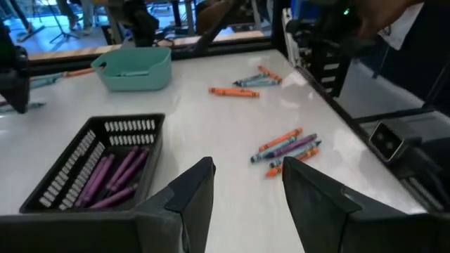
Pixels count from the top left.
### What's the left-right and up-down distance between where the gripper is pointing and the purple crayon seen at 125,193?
13.7cm left, then 11.7cm down.

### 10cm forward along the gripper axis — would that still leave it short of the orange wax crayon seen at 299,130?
Yes.

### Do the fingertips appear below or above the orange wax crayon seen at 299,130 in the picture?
Below.

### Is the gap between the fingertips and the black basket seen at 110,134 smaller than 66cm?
Yes.

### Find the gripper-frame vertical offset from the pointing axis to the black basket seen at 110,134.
7.1cm down.

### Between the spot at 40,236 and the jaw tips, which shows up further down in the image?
The spot at 40,236.

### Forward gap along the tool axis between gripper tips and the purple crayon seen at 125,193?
Roughly 13.9cm.

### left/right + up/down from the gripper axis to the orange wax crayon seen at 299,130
10.5cm right, then 7.4cm down.

